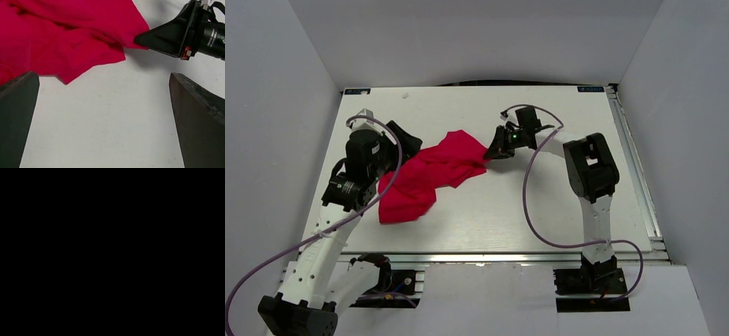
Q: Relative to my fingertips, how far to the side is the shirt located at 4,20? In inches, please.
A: 4.8 inches to the left
